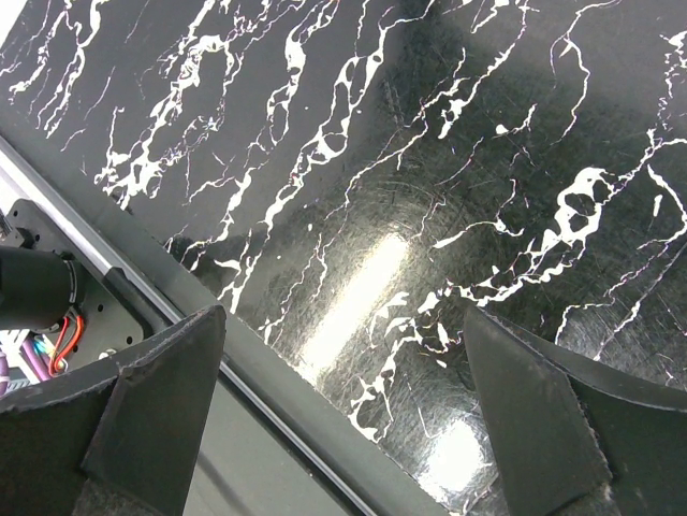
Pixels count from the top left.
Query: From the camera, how far is the spot at pixel (136, 166)? Answer in mm. Format: JSON
Result: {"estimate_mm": 344}
Query: How far into the scene is the spot at pixel (141, 67), counting from the camera? Answer in mm. Format: JSON
Result: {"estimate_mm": 355}
Query: How far does the spot at pixel (68, 120) lie from the point of view of this shot? Answer in mm. Format: JSON
Result: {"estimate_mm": 380}
Query: Estimate depth: the spot at pixel (64, 41). Answer in mm. Format: JSON
Result: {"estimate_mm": 394}
Query: farther from camera: the spot at pixel (14, 109) or the spot at pixel (649, 261)? Format: JSON
Result: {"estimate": "spot at pixel (14, 109)"}
